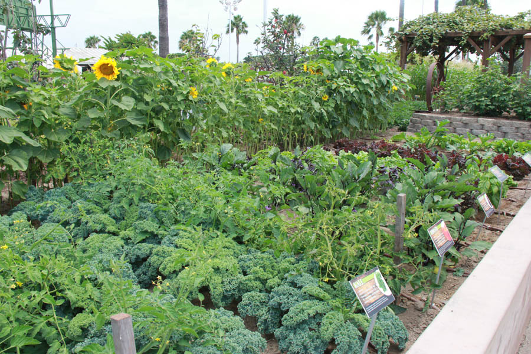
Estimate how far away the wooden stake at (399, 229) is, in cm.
203.9
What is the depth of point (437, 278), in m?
1.95
